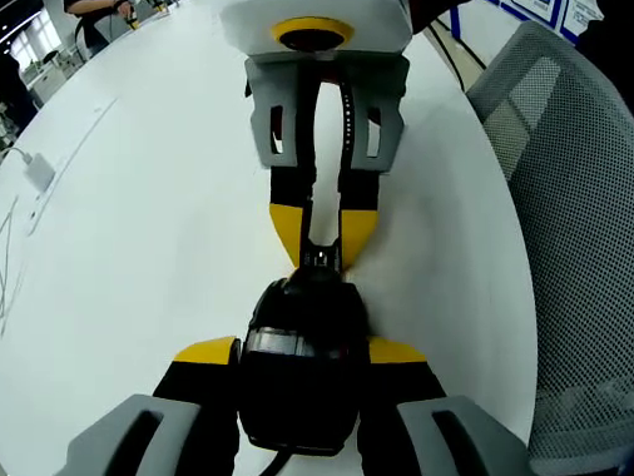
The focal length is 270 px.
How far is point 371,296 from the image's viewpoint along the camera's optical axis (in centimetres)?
17.3

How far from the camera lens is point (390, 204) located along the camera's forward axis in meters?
0.204

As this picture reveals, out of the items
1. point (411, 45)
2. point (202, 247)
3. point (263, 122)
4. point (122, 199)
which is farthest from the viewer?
point (411, 45)

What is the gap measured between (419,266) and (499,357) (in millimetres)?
96

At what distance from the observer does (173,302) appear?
0.567 ft

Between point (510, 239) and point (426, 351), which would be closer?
point (426, 351)

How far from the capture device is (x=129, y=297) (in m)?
0.174

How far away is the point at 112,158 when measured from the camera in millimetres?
255

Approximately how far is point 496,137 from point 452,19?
312.9 centimetres

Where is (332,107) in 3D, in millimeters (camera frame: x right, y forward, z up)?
(18, 264, 142)

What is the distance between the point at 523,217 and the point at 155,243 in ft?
1.140

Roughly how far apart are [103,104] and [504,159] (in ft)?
2.164

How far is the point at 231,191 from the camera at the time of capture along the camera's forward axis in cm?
21.7

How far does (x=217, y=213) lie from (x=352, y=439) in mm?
194

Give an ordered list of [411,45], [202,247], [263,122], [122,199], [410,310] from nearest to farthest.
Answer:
1. [263,122]
2. [410,310]
3. [202,247]
4. [122,199]
5. [411,45]

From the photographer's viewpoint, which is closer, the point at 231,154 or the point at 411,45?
the point at 231,154

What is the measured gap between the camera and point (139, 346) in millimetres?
156

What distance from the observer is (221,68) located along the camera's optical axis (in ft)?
1.090

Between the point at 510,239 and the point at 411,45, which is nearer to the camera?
the point at 510,239

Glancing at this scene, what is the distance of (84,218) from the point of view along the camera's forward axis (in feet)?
0.700

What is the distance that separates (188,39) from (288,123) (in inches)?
22.86

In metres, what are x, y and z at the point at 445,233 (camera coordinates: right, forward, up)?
(0.100, 0.190, 0.002)

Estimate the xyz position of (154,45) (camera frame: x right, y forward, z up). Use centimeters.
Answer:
(-43.2, 46.6, 50.5)
